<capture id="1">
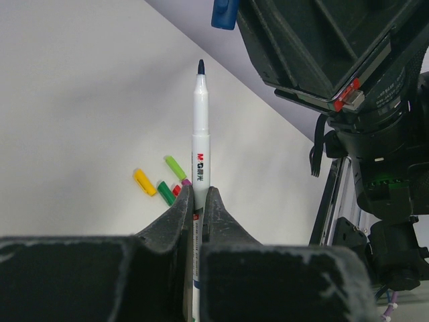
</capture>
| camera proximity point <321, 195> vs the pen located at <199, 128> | The pen located at <199, 128>. |
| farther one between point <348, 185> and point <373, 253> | Point <348, 185>. |
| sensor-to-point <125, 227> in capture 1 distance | 32.9 centimeters. |
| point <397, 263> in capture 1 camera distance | 34.4 centimeters. |
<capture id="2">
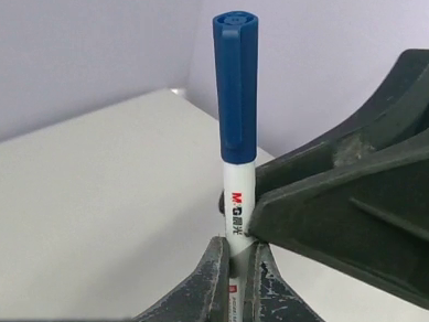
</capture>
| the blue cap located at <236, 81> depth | 11.6 centimeters. |
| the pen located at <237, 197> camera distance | 13.2 centimeters. |
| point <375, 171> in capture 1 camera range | 23.4 centimeters. |
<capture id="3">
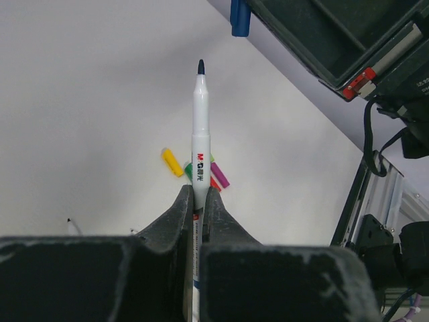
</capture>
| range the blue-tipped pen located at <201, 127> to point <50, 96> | 29.7 centimeters. |
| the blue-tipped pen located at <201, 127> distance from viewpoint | 12.9 centimeters. |
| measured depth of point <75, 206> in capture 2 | 56.4 centimeters. |
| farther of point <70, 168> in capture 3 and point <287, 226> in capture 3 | Point <287, 226> in capture 3. |
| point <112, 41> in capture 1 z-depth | 48.8 centimeters. |
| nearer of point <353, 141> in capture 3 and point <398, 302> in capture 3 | Point <398, 302> in capture 3. |
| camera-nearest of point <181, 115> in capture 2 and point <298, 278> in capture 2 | Point <298, 278> in capture 2. |
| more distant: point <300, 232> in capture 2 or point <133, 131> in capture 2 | Point <133, 131> in capture 2. |
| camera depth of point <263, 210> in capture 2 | 13.1 centimeters. |
